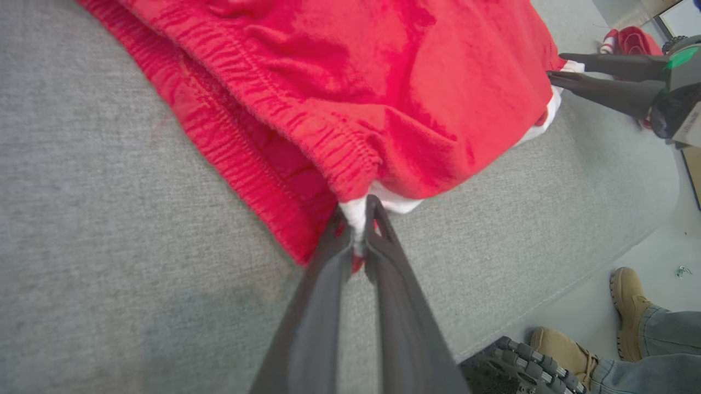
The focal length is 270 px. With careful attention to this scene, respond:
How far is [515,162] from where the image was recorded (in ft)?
0.594

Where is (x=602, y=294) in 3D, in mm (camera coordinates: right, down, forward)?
(742, 314, 747)

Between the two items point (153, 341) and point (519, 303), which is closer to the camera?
point (153, 341)

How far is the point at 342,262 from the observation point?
0.247 feet

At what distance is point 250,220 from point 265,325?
42mm

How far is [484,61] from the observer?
15.2 centimetres

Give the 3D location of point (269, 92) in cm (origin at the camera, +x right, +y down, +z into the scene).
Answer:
(-2.9, -3.5, 9.7)

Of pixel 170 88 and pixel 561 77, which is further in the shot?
pixel 561 77

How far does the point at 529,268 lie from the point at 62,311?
0.237m

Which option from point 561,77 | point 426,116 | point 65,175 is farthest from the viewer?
point 561,77

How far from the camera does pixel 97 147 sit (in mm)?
89

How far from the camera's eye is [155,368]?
3.43 inches

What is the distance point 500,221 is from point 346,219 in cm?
12.3

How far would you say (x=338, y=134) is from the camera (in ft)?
0.303

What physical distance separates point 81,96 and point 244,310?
0.319 feet

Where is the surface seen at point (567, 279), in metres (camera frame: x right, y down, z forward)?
(0.172, 0.073, 0.204)

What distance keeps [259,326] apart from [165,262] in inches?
1.66

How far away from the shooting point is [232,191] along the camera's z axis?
0.344ft

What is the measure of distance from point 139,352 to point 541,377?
1.597 feet

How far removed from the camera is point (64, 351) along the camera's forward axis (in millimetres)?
77

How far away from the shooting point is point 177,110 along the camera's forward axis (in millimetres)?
99

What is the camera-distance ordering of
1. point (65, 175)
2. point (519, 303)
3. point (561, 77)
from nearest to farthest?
1. point (65, 175)
2. point (519, 303)
3. point (561, 77)

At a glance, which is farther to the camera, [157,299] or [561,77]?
[561,77]
